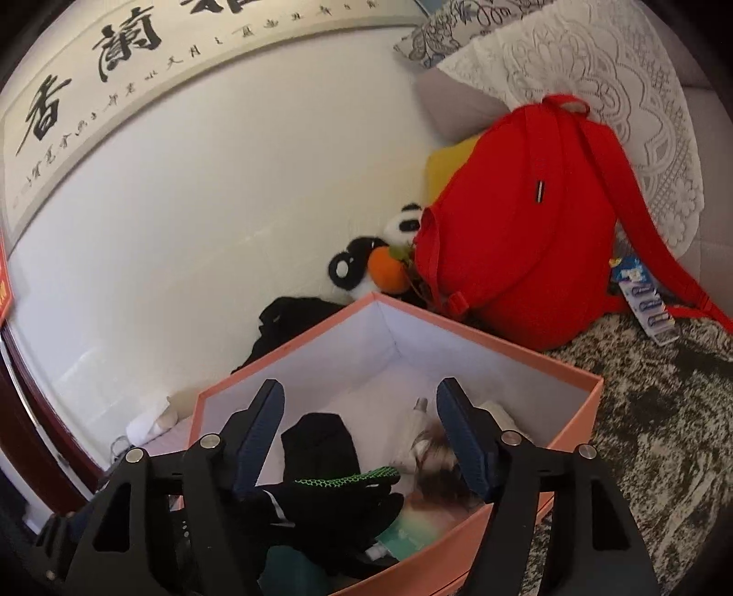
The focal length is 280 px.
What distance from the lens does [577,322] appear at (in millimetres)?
312

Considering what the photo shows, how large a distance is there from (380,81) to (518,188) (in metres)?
0.612

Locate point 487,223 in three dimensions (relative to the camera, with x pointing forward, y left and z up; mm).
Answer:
(371, -188, 129)

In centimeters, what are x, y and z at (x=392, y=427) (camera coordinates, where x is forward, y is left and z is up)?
(32.7, -4.1, -14.5)

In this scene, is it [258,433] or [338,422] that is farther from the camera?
[338,422]

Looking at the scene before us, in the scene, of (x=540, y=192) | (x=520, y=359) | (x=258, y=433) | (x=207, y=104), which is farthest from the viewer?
(x=207, y=104)

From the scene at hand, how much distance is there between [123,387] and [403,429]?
2.691 feet

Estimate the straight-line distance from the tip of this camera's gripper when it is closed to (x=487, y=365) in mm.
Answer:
154

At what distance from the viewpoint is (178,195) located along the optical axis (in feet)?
1.836

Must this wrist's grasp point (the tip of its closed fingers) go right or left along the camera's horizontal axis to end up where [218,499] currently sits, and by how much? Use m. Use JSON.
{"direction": "left", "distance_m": 0.034}

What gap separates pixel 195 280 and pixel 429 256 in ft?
1.845

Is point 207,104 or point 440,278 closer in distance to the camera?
point 440,278

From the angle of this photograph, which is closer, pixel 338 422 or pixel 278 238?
pixel 338 422

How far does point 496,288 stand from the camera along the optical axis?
35.7cm

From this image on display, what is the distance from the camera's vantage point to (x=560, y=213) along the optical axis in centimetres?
30.3

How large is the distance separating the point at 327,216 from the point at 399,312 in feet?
1.430

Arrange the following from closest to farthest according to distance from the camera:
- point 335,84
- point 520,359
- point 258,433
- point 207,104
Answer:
1. point 258,433
2. point 520,359
3. point 207,104
4. point 335,84

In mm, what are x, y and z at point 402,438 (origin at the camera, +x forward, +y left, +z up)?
(293, -49, -144)

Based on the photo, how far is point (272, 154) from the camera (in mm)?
613

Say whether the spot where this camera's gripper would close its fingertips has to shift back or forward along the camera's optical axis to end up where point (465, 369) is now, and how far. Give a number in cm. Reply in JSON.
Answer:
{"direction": "forward", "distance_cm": 14.4}

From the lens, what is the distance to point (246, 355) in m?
0.710

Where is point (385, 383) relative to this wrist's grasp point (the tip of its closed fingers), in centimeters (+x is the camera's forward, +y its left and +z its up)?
(28.4, -3.7, -7.3)

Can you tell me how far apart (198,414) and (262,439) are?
1.026ft

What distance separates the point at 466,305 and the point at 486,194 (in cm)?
18.1

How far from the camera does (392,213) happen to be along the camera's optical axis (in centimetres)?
74.9

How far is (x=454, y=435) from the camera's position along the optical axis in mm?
85

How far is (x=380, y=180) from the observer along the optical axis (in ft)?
2.350
